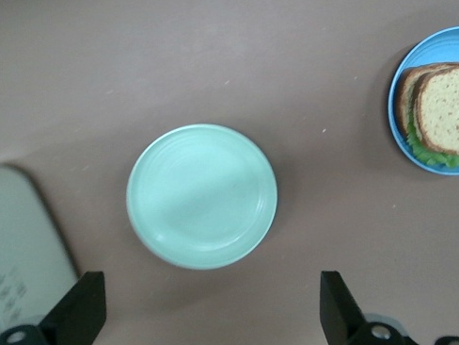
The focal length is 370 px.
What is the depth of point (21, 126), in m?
0.482
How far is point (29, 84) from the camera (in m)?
0.475
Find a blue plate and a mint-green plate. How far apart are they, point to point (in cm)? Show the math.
Blue plate: pixel (456, 42), depth ≈ 49.0 cm
Mint-green plate: pixel (201, 198), depth ≈ 50.4 cm
Difference across the image ≈ 40.6 cm
Depth difference = 50.4 − 49.0 = 1.4 cm
Total distance = √(difference across the image² + depth difference²) = √(40.6² + 1.4²) = 40.6 cm
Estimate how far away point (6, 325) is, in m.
0.352
